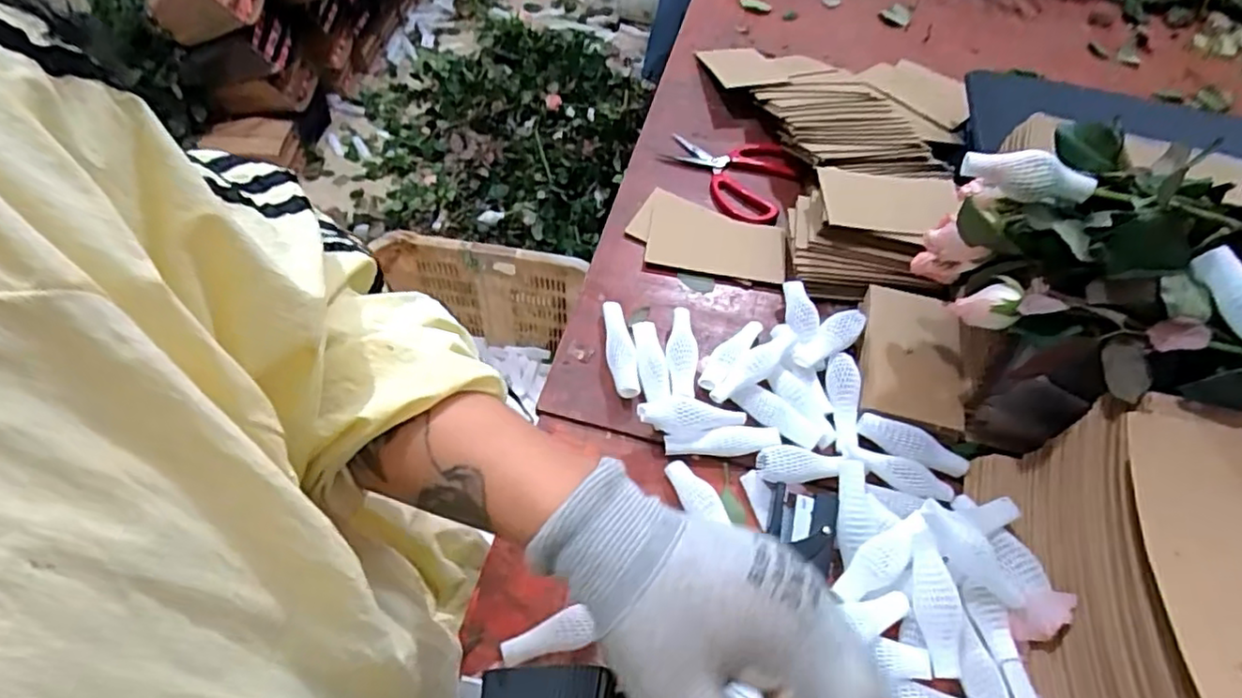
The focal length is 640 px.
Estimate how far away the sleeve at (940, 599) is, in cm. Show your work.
Endpoints: (916, 537), (958, 679)
Actual span ≈ 9.9 cm
Span in the image = sqrt((958 - 916)^2 + (679 - 537)^2) = 148 px
Depth = focal length * actual span / span in the image = 640 * 9.9 / 148 = 42.8 cm
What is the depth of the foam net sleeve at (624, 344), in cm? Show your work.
Endpoints: (614, 301), (626, 399)
Actual span ≈ 8.6 cm
Span in the image = sqrt((626 - 614)^2 + (399 - 301)^2) = 99 px
Depth = focal length * actual span / span in the image = 640 * 8.6 / 99 = 55.6 cm
